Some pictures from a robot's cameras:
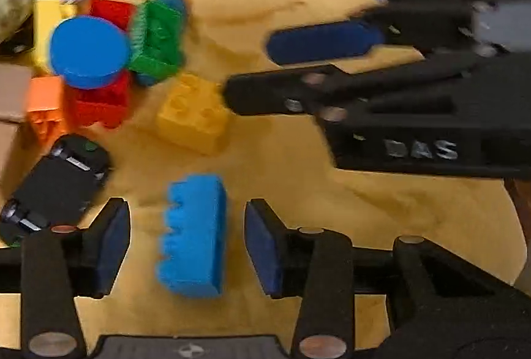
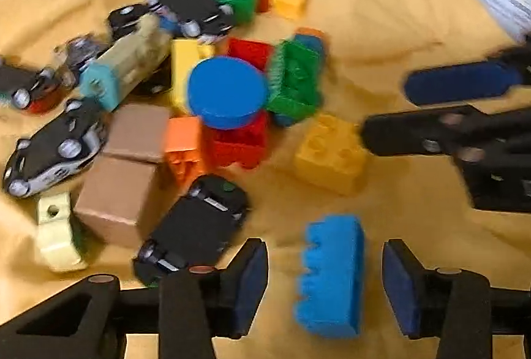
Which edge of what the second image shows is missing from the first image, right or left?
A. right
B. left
B
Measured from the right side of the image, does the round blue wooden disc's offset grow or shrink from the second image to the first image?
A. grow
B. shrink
A
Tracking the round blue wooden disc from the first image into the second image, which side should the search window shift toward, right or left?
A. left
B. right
B
